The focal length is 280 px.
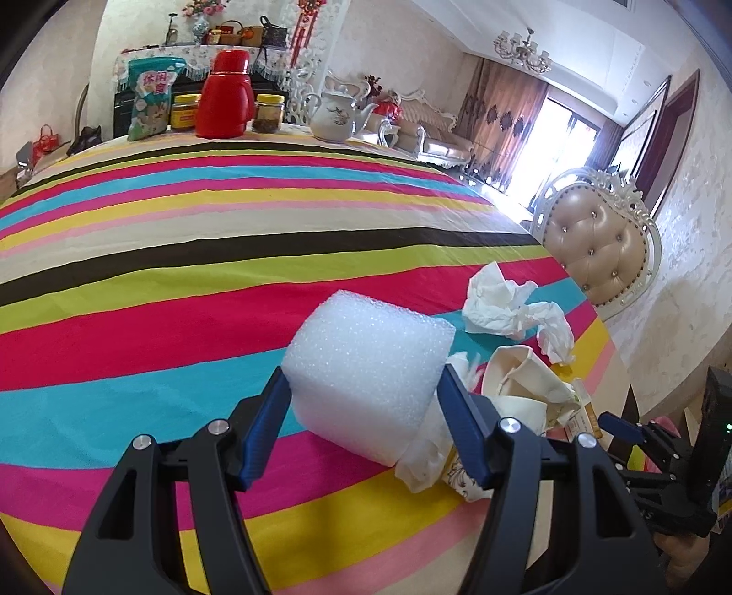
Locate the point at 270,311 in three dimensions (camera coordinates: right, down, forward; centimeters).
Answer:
(-7.6, 0.8, 21.9)

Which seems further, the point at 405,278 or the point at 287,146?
the point at 287,146

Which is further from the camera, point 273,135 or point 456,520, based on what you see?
point 273,135

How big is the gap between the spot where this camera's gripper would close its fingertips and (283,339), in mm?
94

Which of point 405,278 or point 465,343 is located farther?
point 405,278

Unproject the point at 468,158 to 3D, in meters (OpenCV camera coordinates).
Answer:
(1.935, -2.671, 4.546)

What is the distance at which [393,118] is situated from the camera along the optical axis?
10.134ft

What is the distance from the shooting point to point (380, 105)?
3.01 meters

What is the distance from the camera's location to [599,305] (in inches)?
30.67

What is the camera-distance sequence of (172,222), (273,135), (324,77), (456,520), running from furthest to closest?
(324,77)
(273,135)
(172,222)
(456,520)

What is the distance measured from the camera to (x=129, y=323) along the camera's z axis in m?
0.17

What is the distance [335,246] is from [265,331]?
143mm

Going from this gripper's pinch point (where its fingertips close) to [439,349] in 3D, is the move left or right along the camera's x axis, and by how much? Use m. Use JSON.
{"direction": "right", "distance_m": 0.032}

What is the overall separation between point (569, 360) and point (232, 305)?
1.146 feet

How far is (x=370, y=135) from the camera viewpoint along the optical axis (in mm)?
2637

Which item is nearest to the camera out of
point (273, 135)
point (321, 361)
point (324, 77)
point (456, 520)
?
point (321, 361)

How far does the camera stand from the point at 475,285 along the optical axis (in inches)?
10.65

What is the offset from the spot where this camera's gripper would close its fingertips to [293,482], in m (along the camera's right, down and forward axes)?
(-0.040, 0.067, 0.001)

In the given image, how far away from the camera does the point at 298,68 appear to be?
1844 millimetres

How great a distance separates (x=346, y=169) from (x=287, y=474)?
544 millimetres

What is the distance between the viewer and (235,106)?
1.644ft

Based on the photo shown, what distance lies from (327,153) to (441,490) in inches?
25.96

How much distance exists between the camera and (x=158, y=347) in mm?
163

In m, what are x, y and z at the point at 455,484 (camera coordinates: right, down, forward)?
(0.054, 0.109, 0.136)

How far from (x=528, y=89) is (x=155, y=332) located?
591.5cm

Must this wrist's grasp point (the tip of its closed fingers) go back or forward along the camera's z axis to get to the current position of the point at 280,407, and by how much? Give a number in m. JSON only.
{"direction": "back", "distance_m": 0.031}

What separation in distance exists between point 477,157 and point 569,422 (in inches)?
224.03
